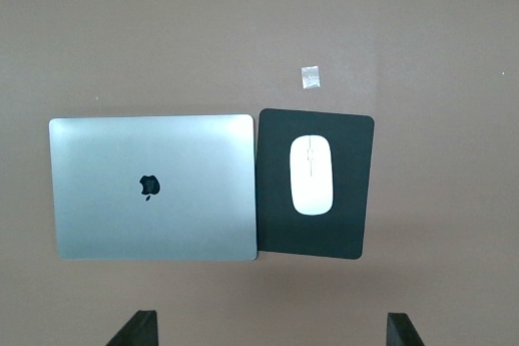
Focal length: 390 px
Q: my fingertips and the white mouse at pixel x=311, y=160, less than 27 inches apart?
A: Yes
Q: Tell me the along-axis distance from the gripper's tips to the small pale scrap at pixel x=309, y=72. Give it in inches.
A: 15.5
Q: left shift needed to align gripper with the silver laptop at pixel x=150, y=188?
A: Yes
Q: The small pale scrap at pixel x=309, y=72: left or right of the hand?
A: right
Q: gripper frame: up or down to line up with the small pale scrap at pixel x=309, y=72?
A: up
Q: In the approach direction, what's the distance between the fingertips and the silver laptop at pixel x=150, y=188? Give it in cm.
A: 39.7
